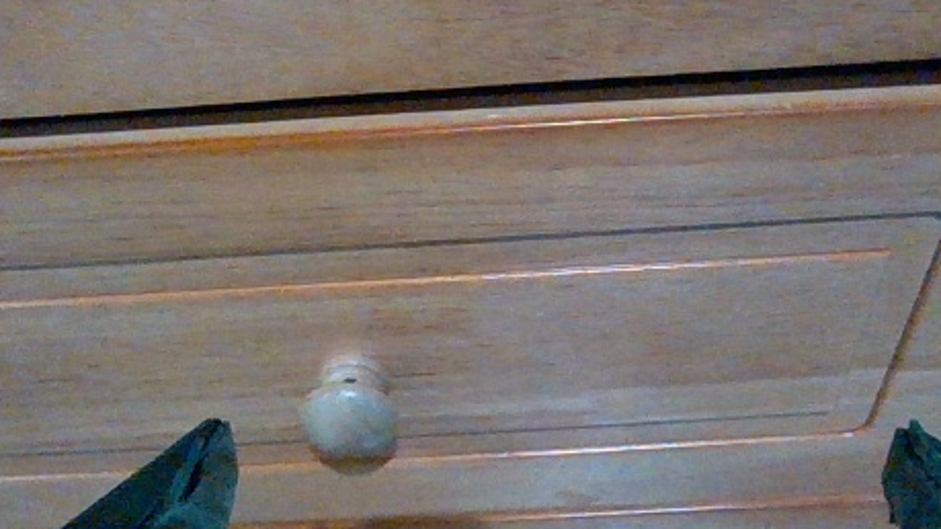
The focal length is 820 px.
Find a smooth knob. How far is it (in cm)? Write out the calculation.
Position in the image: (347, 419)
Endpoints: (349, 353), (349, 462)
Span in pixels = 462 - 353 = 109 px
Actual span ≈ 2.7 cm
Depth = focal length * actual span / span in pixels = 820 * 2.7 / 109 = 20.3 cm
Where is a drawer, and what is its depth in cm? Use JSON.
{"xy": [650, 337], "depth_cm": 20.0}
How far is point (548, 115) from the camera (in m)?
0.162
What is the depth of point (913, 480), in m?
0.096
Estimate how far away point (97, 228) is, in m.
0.178
